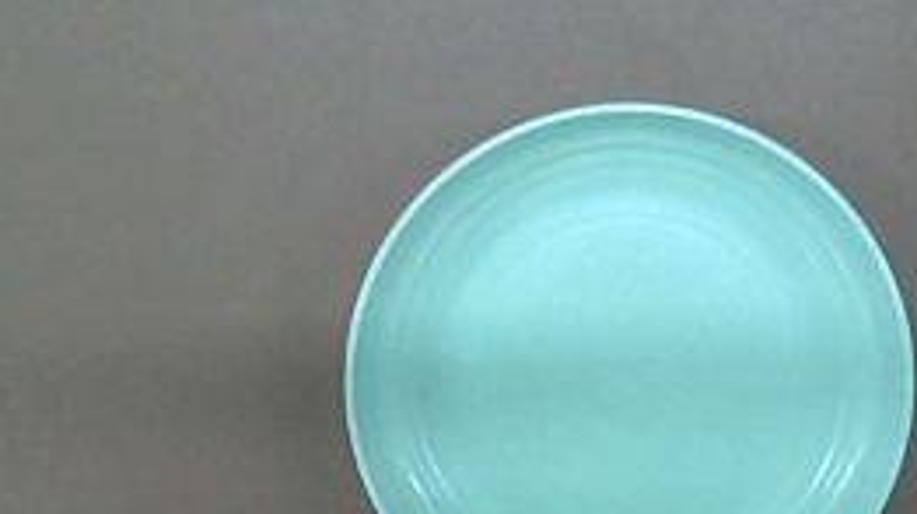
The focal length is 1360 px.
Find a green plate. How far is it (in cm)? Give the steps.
Position in the image: (628, 351)
Edges: (348, 382), (911, 382)
Apparent size = 911 - 348 = 563 px
True size ≈ 19.5 cm
Depth = focal length · true size / apparent size = 1360 · 19.5 / 563 = 47.1 cm
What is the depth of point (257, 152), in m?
0.475
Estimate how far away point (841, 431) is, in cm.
48.7
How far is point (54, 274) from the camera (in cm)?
48.5
